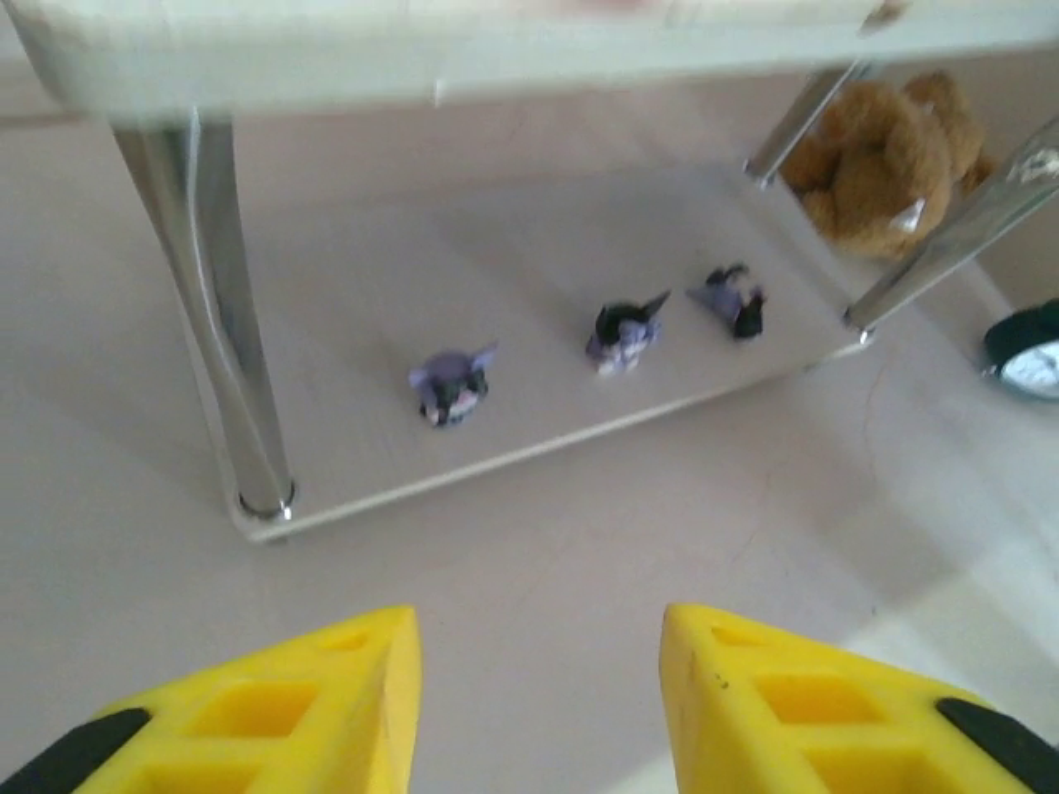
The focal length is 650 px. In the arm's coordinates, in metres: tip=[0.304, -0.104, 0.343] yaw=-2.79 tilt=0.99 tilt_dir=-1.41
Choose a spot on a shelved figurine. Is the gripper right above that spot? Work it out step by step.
Shelved figurine: pixel (626, 326)
Spot straight below the gripper: (384, 732)
Gap right in the image ≈ 0.114 m
Gap up in the image ≈ 0.216 m
Image right, in the arm's axes = (cos(yaw), sin(yaw)) = (cos(-2.79), sin(-2.79)) = (-0.939, -0.344)
Image up, in the arm's axes = (-sin(yaw), cos(yaw)) = (0.344, -0.939)
Move = gap right × image right + gap up × image up = 0.114 × (-0.939, -0.344) + 0.216 × (0.344, -0.939) = (-0.033, -0.242) m
Target = tip + move = (0.304, -0.104) + (-0.033, -0.242) = (0.271, -0.346) m
Distance to move = √((-0.033)² + (-0.242)²) = 0.244 m
Lined up (within 0.02 m)? 0.244 ≥ 0.02, so no
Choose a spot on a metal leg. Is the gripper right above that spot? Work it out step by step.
Metal leg: pixel (182, 164)
Spot straight below the gripper: (384, 732)
Gap right in the image ≈ -0.071 m
Gap up in the image ≈ 0.089 m
Image right, in the arm's axes = (cos(yaw), sin(yaw)) = (cos(-2.79), sin(-2.79)) = (-0.939, -0.344)
Image up, in the arm's axes = (-sin(yaw), cos(yaw)) = (0.344, -0.939)
Move = gap right × image right + gap up × image up = -0.071 × (-0.939, -0.344) + 0.089 × (0.344, -0.939) = (0.097, -0.059) m
Target = tip + move = (0.304, -0.104) + (0.097, -0.059) = (0.401, -0.163) m
Distance to move = √(0.097² + (-0.059)²) = 0.114 m
Lined up (within 0.02 m)? 0.114 ≥ 0.02, so no
